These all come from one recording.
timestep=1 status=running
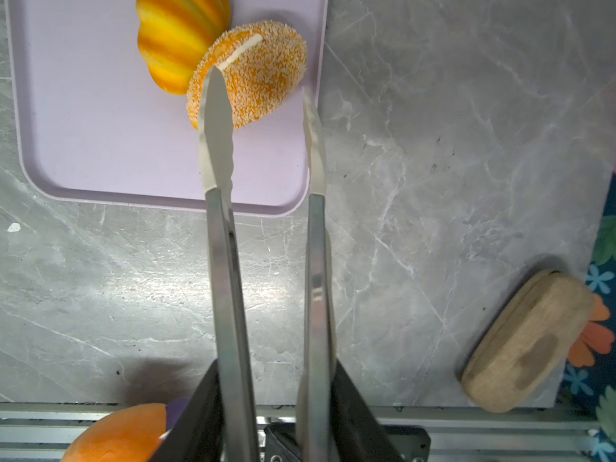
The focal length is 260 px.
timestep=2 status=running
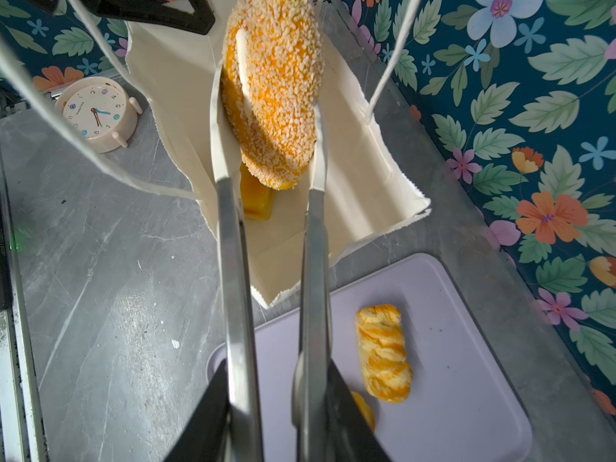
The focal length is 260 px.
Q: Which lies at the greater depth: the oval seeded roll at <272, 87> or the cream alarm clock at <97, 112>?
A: cream alarm clock
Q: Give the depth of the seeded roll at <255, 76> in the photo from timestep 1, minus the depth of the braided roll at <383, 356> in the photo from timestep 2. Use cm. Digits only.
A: -13.7
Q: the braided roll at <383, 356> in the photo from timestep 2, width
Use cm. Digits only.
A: 5.9
